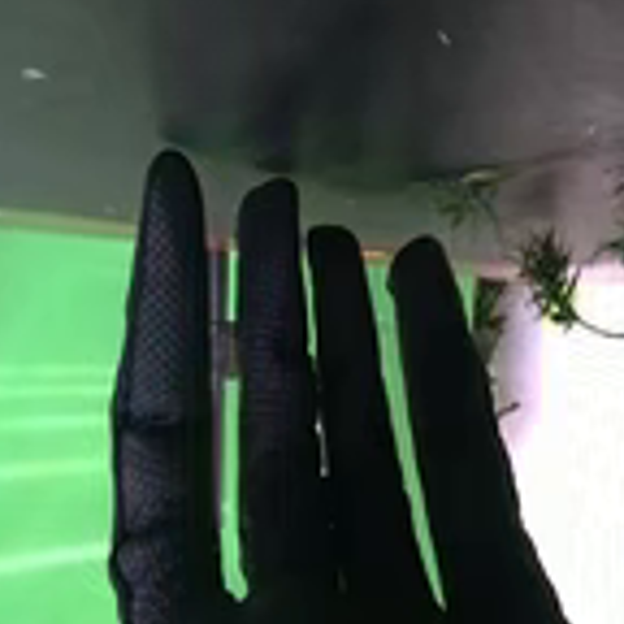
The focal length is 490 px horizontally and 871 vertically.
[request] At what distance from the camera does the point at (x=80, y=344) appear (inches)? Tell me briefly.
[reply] Approximately 42.2 inches.
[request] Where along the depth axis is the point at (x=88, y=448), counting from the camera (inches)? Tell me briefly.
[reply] It's roughly 42.2 inches from the lens.
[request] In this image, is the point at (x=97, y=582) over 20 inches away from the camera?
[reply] Yes
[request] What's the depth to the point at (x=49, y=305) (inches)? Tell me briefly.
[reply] Estimated at 41.4 inches.
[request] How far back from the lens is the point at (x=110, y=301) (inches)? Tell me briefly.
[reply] Estimated at 43.2 inches.
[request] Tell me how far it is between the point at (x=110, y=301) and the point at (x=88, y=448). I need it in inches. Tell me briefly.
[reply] 7.0 inches or so.
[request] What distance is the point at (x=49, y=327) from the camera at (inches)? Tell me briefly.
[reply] That's 41.3 inches.
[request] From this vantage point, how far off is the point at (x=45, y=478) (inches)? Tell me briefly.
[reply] I'd say 40.9 inches.
